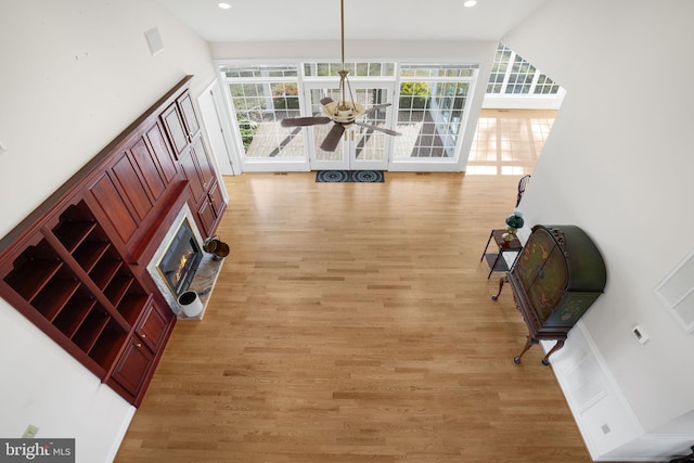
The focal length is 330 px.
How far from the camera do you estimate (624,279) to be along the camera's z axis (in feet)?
9.16

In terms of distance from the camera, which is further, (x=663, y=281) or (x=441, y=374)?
(x=441, y=374)

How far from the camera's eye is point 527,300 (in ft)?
11.8

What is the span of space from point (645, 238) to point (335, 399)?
3.17 meters

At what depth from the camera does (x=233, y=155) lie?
21.9ft

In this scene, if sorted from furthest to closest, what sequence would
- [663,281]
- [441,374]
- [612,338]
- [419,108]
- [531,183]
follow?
1. [419,108]
2. [531,183]
3. [441,374]
4. [612,338]
5. [663,281]

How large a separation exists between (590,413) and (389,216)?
3.69 m

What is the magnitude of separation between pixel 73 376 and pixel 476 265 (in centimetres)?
481

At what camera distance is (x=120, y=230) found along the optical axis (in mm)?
3240

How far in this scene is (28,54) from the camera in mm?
2420

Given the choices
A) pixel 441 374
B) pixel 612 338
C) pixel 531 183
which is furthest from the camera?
pixel 531 183

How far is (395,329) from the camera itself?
4.13 metres

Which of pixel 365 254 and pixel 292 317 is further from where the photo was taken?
pixel 365 254

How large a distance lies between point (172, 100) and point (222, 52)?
1.90 metres

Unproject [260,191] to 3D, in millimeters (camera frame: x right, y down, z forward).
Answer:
(-1702, -792, 6465)

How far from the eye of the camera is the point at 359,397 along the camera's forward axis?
11.5 ft

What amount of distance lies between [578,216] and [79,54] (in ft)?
16.3

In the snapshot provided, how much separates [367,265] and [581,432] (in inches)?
119

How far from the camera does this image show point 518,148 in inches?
296

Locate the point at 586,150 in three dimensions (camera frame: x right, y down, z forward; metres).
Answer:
(2.45, -0.83, 3.35)

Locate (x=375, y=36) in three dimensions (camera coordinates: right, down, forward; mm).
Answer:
(454, -3081, 5168)

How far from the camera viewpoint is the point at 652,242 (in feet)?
8.29

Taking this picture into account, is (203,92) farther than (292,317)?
Yes
